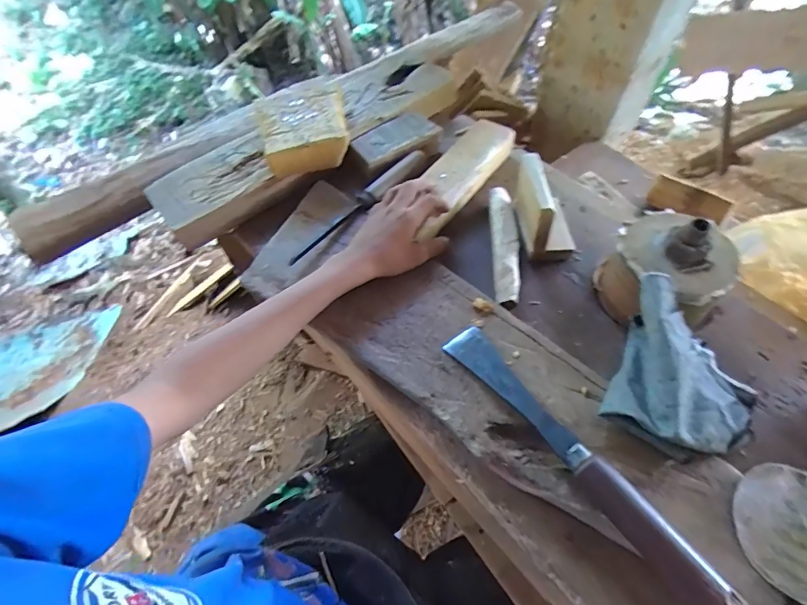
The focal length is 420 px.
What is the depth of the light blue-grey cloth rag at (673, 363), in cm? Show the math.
Endpoints: (668, 276), (621, 423)
Real size: about 13.0 cm
Size in pixels = sqrt((668 - 621)^2 + (423 - 276)^2) = 154 px
Distance = focal length * real size / size in pixels = 420 * 13.0 / 154 = 35.5 cm
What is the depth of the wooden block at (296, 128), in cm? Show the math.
Endpoints: (297, 84), (318, 171)
Real size: about 11.6 cm
Size in pixels = sqrt((318 - 297)^2 + (171 - 84)^2) = 89 px
Distance = focal length * real size / size in pixels = 420 * 11.6 / 89 = 54.7 cm
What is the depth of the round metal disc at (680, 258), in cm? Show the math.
Endpoints: (617, 251), (737, 251)
Real size: about 10.9 cm
Size in pixels = 737 - 617 = 120 px
Distance = focal length * real size / size in pixels = 420 * 10.9 / 120 = 38.1 cm
